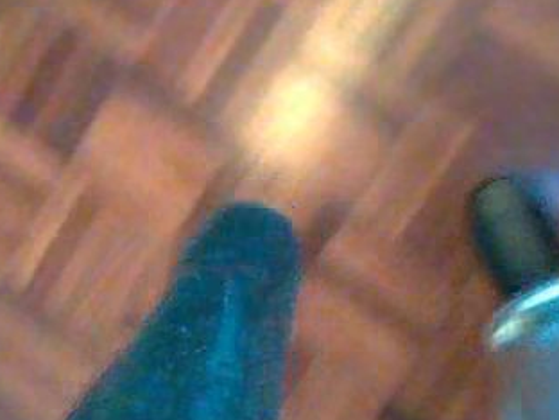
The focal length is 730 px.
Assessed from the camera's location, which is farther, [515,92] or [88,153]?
[88,153]

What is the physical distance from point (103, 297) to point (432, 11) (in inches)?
16.60

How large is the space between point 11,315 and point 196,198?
0.225 m

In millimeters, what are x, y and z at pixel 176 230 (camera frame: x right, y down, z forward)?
(-99, 20, 722)

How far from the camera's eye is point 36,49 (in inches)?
29.03

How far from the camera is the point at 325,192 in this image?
687mm

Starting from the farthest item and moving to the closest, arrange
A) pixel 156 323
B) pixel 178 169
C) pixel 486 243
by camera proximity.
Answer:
pixel 178 169
pixel 486 243
pixel 156 323

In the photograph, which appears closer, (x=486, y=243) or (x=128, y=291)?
(x=486, y=243)

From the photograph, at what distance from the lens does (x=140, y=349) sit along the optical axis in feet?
0.221

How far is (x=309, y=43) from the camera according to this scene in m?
0.680

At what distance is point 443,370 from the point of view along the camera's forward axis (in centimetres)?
67.5

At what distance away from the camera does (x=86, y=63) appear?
0.729 m

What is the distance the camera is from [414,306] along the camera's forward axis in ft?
2.219

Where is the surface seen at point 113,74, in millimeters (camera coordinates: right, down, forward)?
(-159, -131, 724)

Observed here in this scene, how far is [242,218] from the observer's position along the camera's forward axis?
9.4 centimetres

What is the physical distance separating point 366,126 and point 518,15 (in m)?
0.173

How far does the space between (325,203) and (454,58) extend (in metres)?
0.182

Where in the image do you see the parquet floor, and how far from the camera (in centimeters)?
[165, 137], 71.8 centimeters
